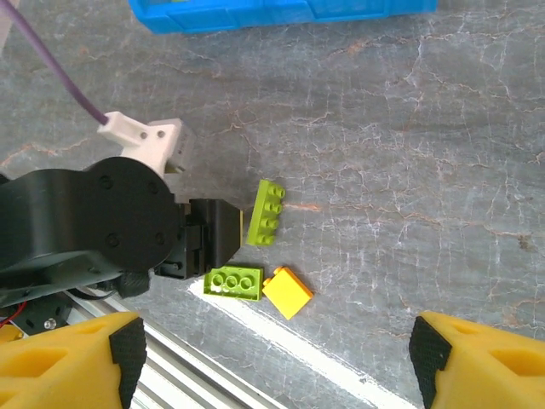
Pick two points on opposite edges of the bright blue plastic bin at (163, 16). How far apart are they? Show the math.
Physical size ≈ 25.9 cm
Opposite edges: (137, 17), (383, 17)
Apparent size = 383 - 137 = 246 px
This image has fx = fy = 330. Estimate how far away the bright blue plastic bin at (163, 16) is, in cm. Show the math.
Distance = focal length × physical size / apparent size = 330 × 25.9 / 246 = 34.7 cm
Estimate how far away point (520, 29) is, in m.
0.290
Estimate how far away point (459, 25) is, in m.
0.307
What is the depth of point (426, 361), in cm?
8.5
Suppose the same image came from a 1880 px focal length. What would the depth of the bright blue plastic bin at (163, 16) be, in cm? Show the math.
Distance = focal length × physical size / apparent size = 1880 × 25.9 / 246 = 197.9 cm
